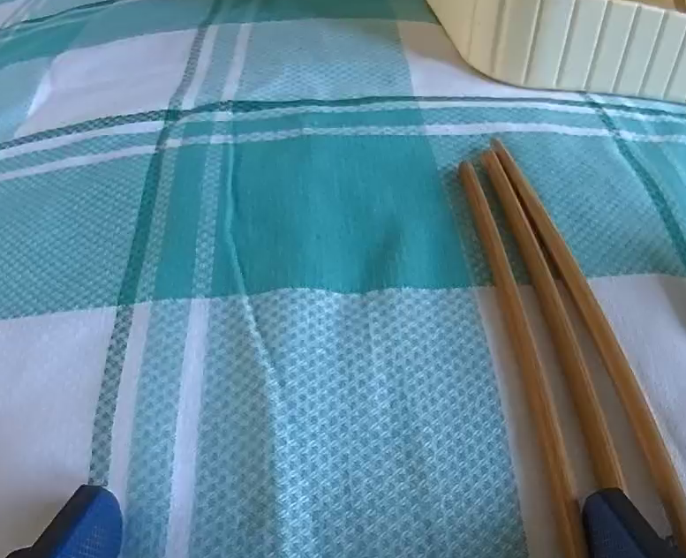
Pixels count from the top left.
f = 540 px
From the camera's point of view, which is nearer: the spot at pixel (293, 214) or the spot at pixel (142, 448)?
spot at pixel (142, 448)
Which one's nearer, the spot at pixel (228, 526) or the spot at pixel (275, 374)?
spot at pixel (228, 526)
How much extra depth does the spot at pixel (236, 97) have over the spot at pixel (323, 547) in inches?
4.2
Depth estimate for the spot at pixel (92, 448), please. Measure in inches.
4.5
Say how far the spot at pixel (142, 448) is from the spot at pixel (228, 526). Measure in inches.
1.1
